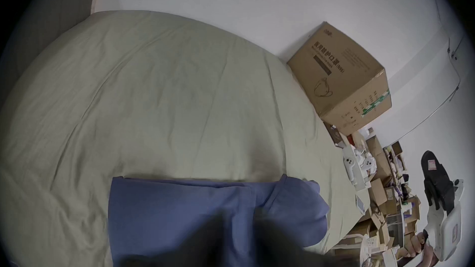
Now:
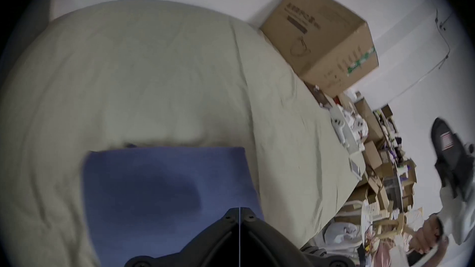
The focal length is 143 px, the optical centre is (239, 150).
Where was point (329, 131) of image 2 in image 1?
[340, 169]
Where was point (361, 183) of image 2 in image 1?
[364, 218]
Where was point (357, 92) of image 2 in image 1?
[369, 128]
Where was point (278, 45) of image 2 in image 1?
[304, 83]
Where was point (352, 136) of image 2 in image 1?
[360, 175]
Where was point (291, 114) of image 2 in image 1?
[312, 154]
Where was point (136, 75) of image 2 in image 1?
[197, 104]
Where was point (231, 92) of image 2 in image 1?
[270, 132]
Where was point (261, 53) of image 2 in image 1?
[291, 93]
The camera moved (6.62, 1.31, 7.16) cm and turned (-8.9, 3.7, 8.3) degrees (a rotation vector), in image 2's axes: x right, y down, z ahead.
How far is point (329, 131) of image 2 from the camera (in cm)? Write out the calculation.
Same point in image 1: (340, 169)
Lens distortion: too large to triangulate
Estimated depth ~ 53.9 cm
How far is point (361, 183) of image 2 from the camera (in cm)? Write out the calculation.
Same point in image 1: (364, 218)
Lens distortion: too large to triangulate
Estimated depth ~ 93.8 cm
